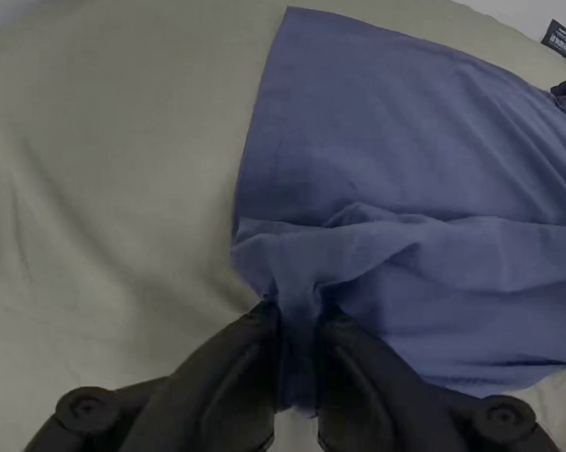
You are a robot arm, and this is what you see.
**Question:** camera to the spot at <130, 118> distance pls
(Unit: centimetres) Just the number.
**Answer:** 16.7

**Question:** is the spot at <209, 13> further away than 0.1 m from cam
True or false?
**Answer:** True

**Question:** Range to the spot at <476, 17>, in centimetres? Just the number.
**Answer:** 45.9

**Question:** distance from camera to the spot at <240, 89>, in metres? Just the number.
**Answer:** 0.185

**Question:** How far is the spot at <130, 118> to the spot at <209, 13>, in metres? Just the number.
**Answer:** 0.199

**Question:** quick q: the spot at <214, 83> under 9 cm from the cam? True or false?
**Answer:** False

